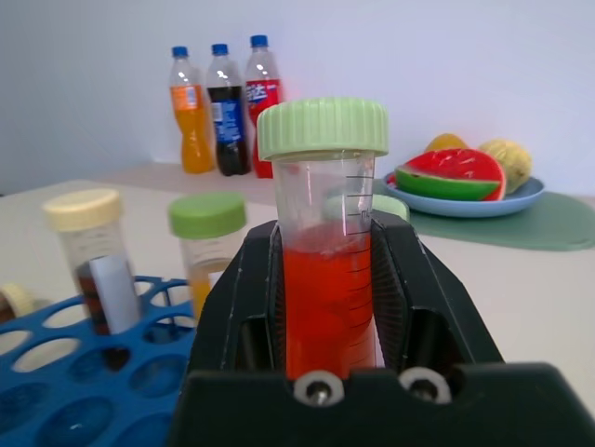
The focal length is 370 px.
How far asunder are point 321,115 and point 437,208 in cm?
37.8

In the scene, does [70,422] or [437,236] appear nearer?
[70,422]

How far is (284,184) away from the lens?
0.091 meters

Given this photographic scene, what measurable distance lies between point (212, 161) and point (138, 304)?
2.039 feet

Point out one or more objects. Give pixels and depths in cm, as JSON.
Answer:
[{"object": "red-orange test tube", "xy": [325, 280], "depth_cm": 9.1}]

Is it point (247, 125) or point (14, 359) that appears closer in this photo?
point (14, 359)

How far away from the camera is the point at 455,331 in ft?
0.206

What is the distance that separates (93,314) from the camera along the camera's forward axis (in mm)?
196

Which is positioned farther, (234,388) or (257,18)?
(257,18)

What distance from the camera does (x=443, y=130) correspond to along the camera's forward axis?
56.8 cm

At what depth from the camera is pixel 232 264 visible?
0.262 ft

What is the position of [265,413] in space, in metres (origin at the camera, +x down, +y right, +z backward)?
(0.027, -0.004, -0.052)

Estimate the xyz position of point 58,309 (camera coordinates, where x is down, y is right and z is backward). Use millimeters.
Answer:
(55, -147, -227)

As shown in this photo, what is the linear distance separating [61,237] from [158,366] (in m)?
0.080

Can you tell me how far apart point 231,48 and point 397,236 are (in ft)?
2.334

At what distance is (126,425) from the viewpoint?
0.141m

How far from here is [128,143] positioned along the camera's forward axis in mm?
936

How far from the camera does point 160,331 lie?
8.15 inches
